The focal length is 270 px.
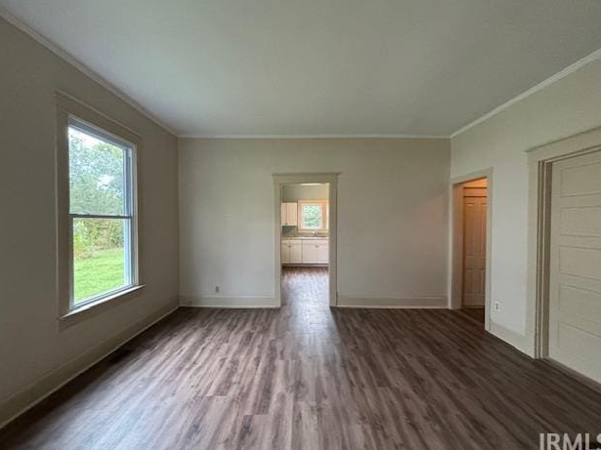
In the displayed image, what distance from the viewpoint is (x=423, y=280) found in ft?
14.7

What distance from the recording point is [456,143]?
431cm

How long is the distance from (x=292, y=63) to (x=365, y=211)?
8.75 feet

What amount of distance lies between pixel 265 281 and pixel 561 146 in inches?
156

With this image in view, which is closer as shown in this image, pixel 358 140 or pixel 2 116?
pixel 2 116

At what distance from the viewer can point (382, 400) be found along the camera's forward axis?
82.8 inches

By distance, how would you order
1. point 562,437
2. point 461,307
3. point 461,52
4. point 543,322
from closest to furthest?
point 562,437
point 461,52
point 543,322
point 461,307

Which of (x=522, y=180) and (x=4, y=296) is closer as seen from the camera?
(x=4, y=296)

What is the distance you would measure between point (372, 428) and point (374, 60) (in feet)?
9.22

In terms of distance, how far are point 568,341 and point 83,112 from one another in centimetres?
498

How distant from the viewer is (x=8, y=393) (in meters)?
1.87

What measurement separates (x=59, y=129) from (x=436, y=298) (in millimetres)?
5127

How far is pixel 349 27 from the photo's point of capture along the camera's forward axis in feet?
6.45

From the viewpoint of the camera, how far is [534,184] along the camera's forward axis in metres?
2.82

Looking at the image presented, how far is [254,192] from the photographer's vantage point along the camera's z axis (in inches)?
178

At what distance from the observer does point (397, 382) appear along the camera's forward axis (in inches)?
92.9

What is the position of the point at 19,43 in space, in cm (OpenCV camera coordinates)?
(-200, -129, 198)

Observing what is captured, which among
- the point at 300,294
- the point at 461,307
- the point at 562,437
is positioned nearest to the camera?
the point at 562,437

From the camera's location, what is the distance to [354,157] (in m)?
4.53

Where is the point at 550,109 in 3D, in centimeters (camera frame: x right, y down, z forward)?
(241, -110, 264)

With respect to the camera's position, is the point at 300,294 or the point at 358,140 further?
the point at 300,294

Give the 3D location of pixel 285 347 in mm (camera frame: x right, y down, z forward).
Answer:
(-161, 1371, 3033)

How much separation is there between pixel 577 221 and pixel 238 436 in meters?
3.32
